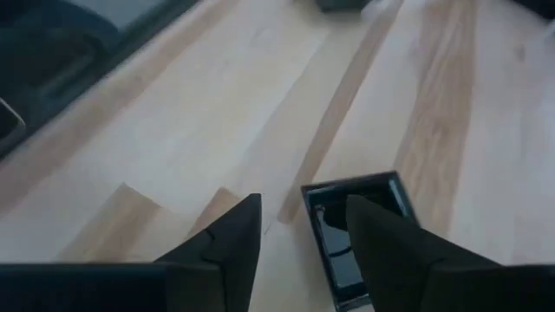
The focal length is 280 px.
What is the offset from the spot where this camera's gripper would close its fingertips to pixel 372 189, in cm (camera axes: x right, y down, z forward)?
(4.6, 0.0, 5.8)

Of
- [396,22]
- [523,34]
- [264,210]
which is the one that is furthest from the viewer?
[523,34]

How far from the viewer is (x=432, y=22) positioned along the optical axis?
0.927 feet

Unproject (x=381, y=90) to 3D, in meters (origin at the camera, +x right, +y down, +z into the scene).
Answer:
(0.082, -0.053, 0.222)

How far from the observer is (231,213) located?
0.087 metres

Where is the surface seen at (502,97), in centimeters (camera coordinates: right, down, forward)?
(20.0, -5.4, 24.9)

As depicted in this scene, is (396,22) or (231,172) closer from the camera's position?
(231,172)

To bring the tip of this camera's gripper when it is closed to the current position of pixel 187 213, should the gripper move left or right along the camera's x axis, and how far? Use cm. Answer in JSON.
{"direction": "left", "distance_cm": 5.8}

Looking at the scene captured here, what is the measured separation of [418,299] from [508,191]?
0.194 meters

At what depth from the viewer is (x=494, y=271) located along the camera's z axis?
43 mm

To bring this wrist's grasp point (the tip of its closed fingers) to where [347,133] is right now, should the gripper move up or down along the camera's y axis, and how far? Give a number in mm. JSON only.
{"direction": "up", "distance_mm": 36}

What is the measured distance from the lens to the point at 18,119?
0.447ft

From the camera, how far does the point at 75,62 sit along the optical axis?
174mm

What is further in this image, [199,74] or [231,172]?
[199,74]

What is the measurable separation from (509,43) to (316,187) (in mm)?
293

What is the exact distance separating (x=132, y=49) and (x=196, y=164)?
9.8 centimetres

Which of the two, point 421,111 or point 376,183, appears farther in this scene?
point 421,111

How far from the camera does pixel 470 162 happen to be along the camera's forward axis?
0.207m

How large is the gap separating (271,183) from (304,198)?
0.024 meters

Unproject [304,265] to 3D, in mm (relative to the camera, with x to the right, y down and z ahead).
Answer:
(14, 57, 149)

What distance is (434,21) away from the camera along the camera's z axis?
0.284m

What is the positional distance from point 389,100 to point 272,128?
0.328ft

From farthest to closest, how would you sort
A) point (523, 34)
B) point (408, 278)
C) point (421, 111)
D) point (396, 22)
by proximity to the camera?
1. point (523, 34)
2. point (396, 22)
3. point (421, 111)
4. point (408, 278)

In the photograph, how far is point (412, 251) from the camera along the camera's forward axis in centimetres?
6.4

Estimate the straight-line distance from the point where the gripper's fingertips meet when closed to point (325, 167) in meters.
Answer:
0.074

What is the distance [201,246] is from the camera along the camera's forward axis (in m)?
0.066

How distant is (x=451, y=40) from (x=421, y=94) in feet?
0.310
